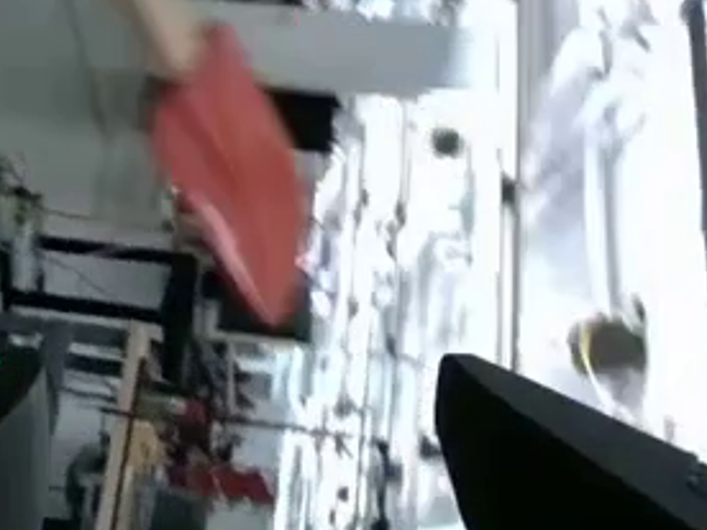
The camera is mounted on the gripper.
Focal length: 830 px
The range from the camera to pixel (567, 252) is 3.6 m.
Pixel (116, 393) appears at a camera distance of 3.8 m.
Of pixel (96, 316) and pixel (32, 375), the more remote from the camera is pixel (96, 316).
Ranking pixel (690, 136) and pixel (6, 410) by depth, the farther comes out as pixel (690, 136).
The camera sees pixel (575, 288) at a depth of 3.6 m.
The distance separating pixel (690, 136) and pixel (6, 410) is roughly 3.6 m.
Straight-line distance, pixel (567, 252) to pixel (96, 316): 2.2 m.
